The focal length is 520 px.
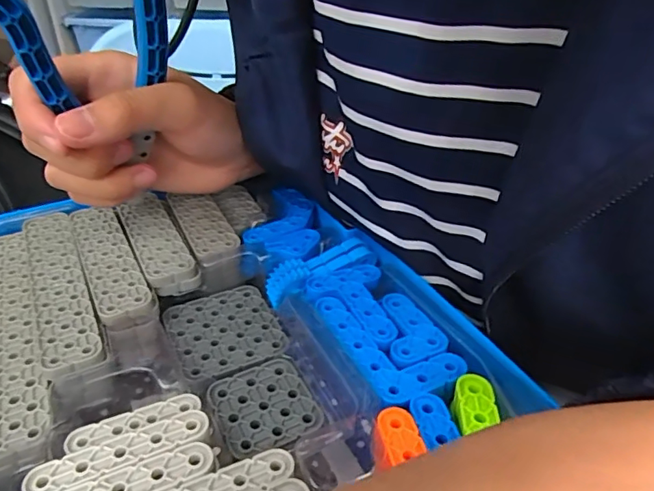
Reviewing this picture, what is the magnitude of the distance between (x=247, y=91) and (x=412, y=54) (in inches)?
4.17

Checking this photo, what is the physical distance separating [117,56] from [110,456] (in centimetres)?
17.7

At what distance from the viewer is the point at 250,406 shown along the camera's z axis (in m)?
0.20

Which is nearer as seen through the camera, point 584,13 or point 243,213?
point 584,13

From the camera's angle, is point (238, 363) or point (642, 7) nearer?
point (642, 7)

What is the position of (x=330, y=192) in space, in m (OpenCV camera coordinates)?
(0.001, -0.028, 0.274)

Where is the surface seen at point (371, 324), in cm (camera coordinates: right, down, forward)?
(1.8, 3.4, 22.8)

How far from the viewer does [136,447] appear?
0.17m

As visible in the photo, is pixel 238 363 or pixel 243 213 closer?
pixel 238 363

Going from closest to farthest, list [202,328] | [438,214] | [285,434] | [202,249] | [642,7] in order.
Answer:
[642,7] < [285,434] < [438,214] < [202,328] < [202,249]

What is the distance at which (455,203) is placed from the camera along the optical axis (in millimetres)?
211

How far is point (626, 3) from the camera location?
0.426 feet

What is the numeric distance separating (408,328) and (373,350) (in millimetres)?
20

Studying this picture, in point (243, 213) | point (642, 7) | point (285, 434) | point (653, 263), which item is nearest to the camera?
point (642, 7)

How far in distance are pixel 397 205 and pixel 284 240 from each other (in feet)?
0.23

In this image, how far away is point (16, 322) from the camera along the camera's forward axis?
22.7cm

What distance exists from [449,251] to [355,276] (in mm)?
47

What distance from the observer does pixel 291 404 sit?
20.7cm

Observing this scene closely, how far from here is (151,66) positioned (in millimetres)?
223

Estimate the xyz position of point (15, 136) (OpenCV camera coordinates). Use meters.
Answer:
(-0.886, -0.309, 1.378)

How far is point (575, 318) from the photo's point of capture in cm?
19.9

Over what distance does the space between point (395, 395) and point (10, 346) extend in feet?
0.54

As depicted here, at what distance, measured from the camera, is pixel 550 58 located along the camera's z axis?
154 mm
